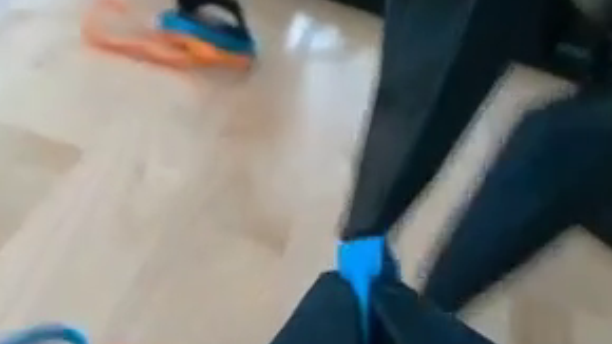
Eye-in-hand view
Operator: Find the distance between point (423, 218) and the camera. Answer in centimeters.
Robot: 31.6 centimeters
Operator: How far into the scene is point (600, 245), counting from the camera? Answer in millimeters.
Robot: 341 millimeters
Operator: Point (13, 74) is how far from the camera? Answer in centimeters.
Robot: 31.9 centimeters
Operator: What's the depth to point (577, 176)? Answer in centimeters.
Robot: 12.4 centimeters
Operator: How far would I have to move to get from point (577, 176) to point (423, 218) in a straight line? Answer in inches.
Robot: 7.6 inches
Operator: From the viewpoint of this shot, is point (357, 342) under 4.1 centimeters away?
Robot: No
